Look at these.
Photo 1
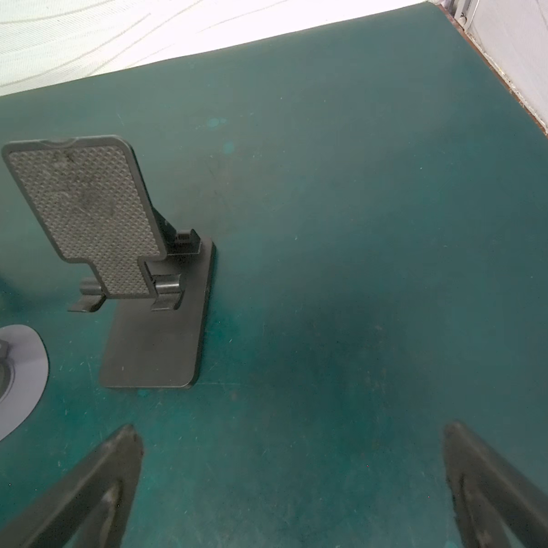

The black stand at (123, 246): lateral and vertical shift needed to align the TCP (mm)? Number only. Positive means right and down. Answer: [-96, -15]
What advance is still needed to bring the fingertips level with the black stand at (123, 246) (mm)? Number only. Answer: 108
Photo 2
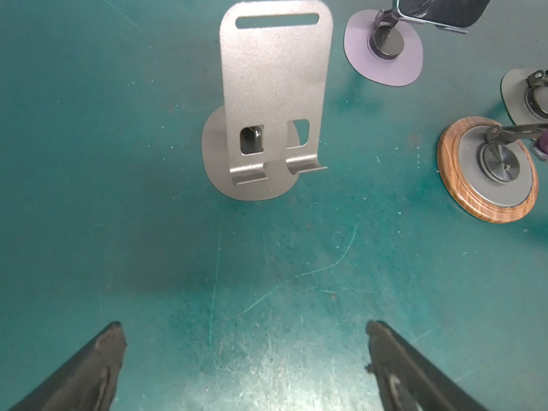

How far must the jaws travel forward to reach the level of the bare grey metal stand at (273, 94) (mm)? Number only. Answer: 84
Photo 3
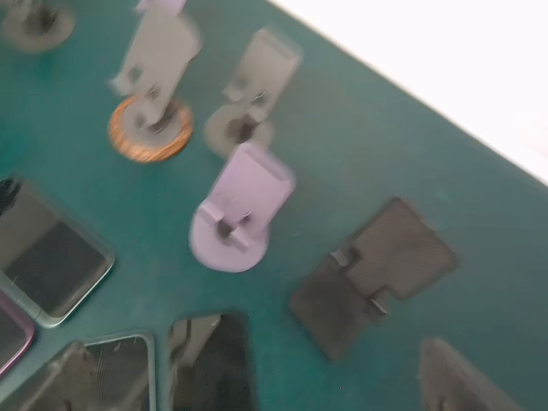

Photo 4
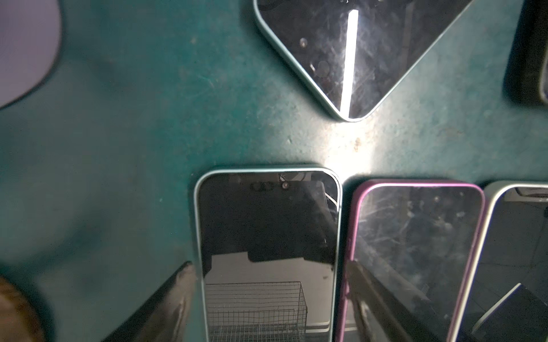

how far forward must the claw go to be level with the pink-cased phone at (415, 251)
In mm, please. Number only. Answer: 15
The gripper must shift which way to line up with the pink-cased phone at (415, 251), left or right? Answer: right
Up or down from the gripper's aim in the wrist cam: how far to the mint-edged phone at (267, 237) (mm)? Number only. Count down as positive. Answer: -9
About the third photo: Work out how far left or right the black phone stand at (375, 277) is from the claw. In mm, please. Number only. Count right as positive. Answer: 113
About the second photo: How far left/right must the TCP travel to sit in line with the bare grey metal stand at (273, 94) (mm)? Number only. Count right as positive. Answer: 17
